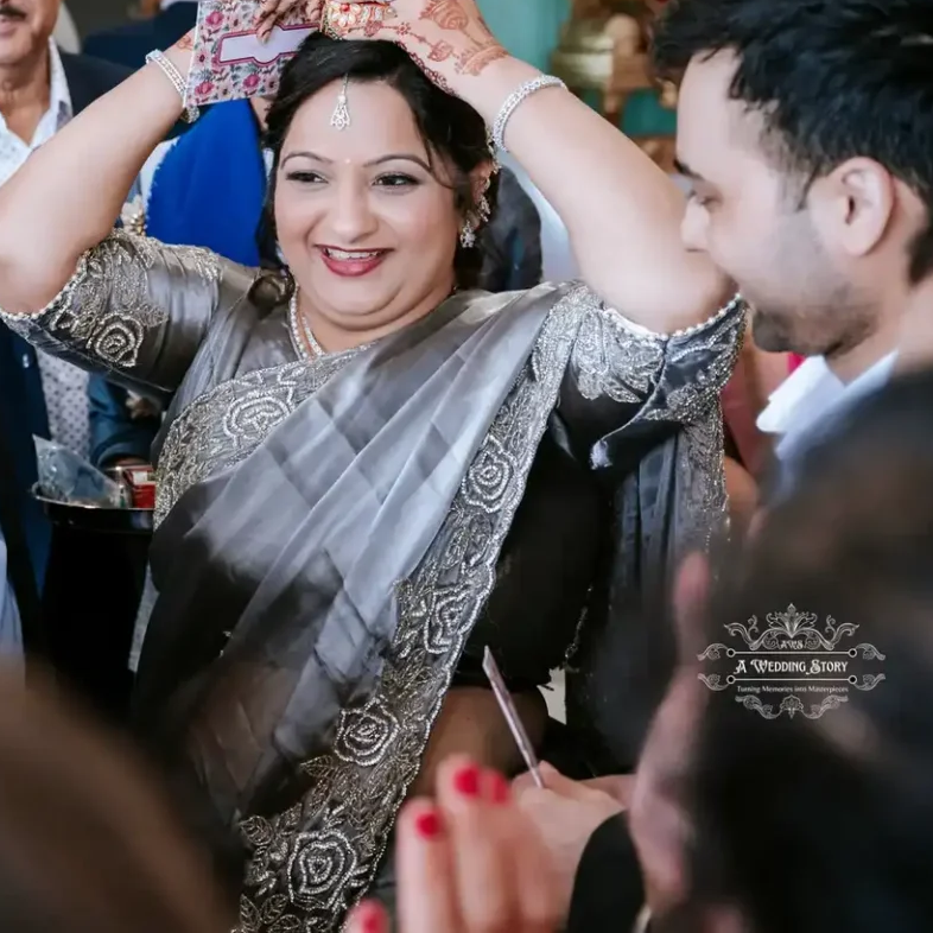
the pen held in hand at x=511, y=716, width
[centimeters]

About 1.1 cm.

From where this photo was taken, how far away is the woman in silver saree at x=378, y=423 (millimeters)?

About 1853 mm.

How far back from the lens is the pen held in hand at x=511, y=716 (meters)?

About 1.766 m.

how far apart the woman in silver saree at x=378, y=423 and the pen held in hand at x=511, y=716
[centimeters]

About 23.1 cm.

